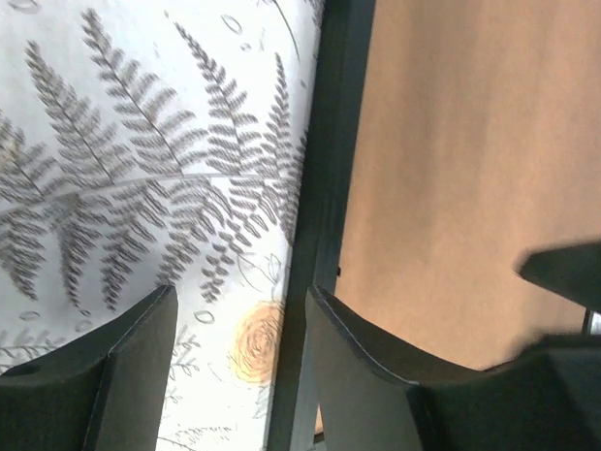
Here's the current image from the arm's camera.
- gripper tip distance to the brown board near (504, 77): 0.224 metres.
